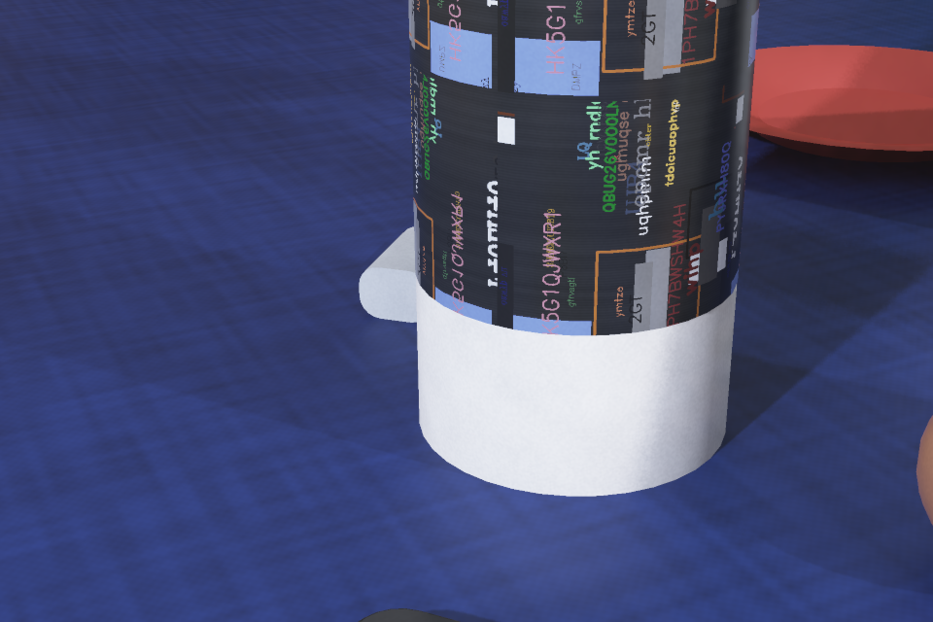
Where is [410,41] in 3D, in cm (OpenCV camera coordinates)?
(-1.2, -5.9, 30.5)

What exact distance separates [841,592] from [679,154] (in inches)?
3.71

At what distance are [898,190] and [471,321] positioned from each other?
250mm

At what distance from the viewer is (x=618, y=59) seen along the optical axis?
27.4 cm

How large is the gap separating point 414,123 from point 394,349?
9.1 centimetres

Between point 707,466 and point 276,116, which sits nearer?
point 707,466

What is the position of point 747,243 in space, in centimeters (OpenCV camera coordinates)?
(9.1, -2.2, 45.4)

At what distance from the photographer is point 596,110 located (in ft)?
0.911

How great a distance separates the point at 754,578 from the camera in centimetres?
28.6

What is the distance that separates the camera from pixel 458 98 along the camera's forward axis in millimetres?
288

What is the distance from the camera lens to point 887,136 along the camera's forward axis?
0.543 m

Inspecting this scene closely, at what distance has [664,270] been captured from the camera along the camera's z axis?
0.296 m

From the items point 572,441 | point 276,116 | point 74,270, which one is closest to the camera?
point 572,441

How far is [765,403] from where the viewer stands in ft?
1.161

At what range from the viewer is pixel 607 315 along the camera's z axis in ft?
0.972

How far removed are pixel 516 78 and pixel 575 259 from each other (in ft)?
0.131

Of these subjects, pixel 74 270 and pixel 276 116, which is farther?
pixel 276 116

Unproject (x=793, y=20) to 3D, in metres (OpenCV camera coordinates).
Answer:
(0.174, -0.154, 0.743)

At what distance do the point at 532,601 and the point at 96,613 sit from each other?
8.6 centimetres

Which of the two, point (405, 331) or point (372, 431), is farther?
point (405, 331)

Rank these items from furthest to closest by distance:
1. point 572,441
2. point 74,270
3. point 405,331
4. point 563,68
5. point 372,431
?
point 74,270
point 405,331
point 372,431
point 572,441
point 563,68

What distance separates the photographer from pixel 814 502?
1.022ft

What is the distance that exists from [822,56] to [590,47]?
1.250 ft
